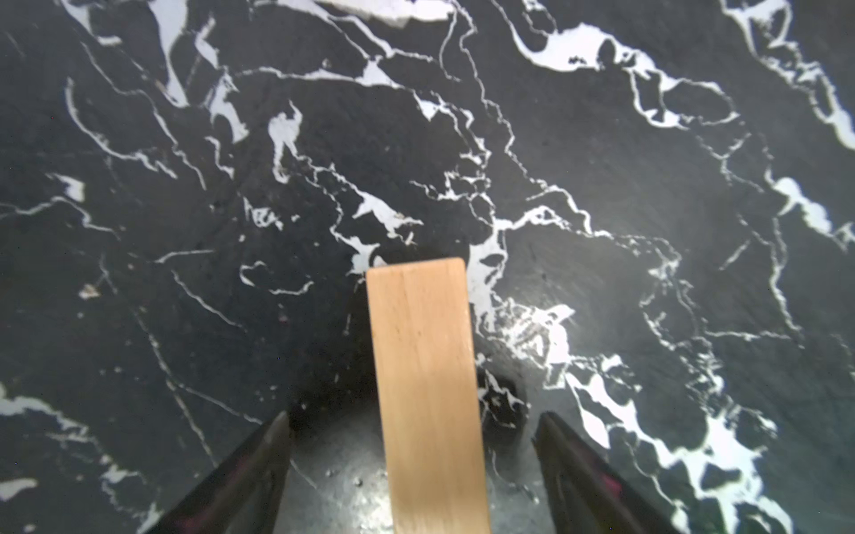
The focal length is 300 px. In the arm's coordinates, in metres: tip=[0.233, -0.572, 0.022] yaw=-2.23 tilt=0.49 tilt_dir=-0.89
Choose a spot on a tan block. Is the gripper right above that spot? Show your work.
Tan block: at (426, 370)
Going straight down, the gripper lands at: (419, 430)
Gap right in the image: about 0.000 m
Gap up in the image: about 0.021 m
Image right, in the arm's axes = (cos(yaw), sin(yaw)) = (cos(-2.23), sin(-2.23)) = (-0.612, -0.790)
Image up, in the arm's axes = (-sin(yaw), cos(yaw)) = (0.790, -0.612)
Move = gap right * image right + gap up * image up = 0.000 * (-0.612, -0.790) + 0.021 * (0.790, -0.612) = (0.017, -0.013) m
Target = tip + move = (0.233, -0.572) + (0.017, -0.013) = (0.250, -0.585) m
Distance to move = sqrt(0.017^2 + (-0.013)^2) = 0.021 m
Lined up (within 0.02 m)? 0.021 >= 0.02, so no
